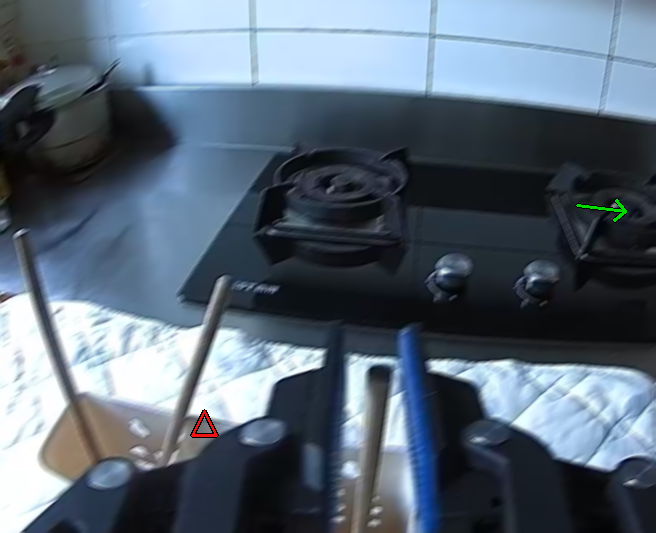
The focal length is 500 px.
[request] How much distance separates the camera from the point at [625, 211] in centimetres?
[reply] The point at [625, 211] sits 63.1 cm from the camera.
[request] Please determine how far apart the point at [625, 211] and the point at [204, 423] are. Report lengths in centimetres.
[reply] A straight line from the point at [625, 211] to the point at [204, 423] would be 64.8 cm long.
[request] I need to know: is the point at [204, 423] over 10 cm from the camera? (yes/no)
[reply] Yes.
